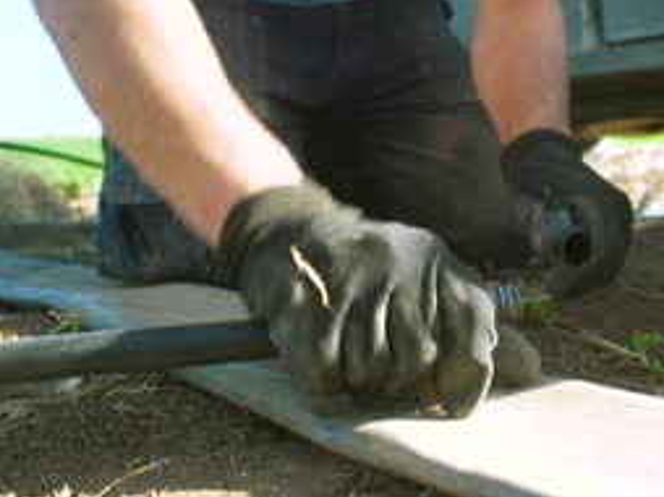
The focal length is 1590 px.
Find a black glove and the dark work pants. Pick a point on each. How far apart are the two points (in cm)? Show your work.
Black glove: pixel (359, 302), depth ≈ 88.8 cm
Dark work pants: pixel (338, 129), depth ≈ 139.9 cm
Gap across the image ≈ 13.6 cm
Depth gap = 139.9 - 88.8 = 51.1 cm
Total distance = √(gap across the image² + depth gap²) = √(13.6² + 51.1²) = 52.9 cm
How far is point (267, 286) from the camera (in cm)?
91.0
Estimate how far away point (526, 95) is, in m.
1.249
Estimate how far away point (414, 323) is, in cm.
89.0
